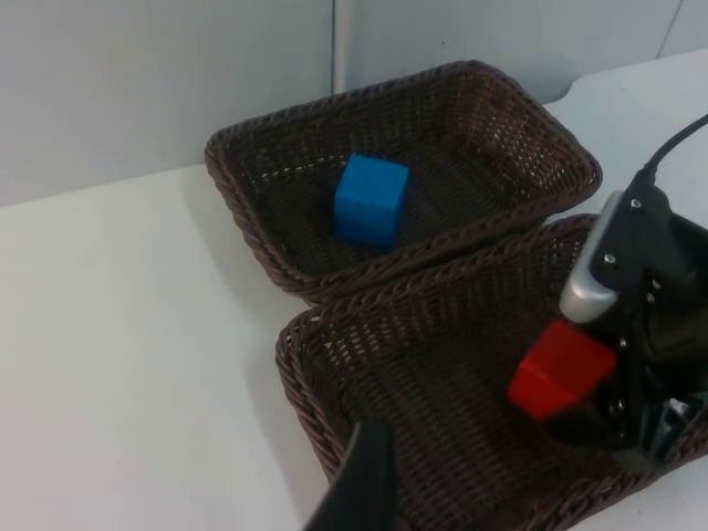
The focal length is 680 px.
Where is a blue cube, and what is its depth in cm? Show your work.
Location: (372, 185)
Endpoints: (359, 242), (377, 160)
Size in pixels = √((377 - 359)² + (242 - 160)²) = 84 px
Physical size ≈ 6.8 cm
Depth = focal length · physical size / size in pixels = 680 · 6.8 / 84 = 55.0 cm
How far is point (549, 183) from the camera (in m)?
0.594
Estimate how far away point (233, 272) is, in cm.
56.3
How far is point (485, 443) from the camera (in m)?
0.465
